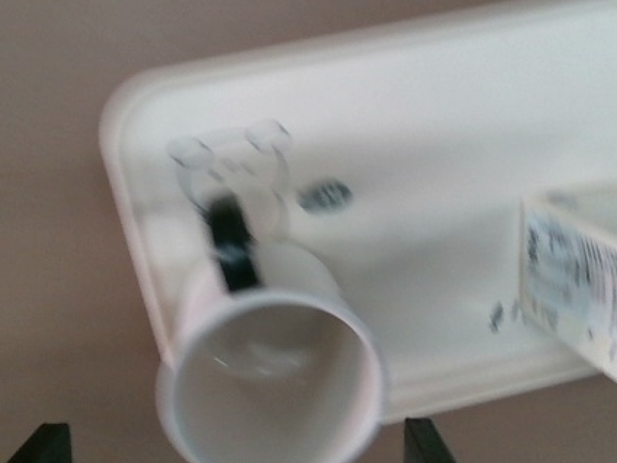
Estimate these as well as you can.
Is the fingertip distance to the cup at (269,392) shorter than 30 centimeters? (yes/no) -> yes
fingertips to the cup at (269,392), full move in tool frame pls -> right by 0.6 centimeters, down by 4.8 centimeters and forward by 15.1 centimeters
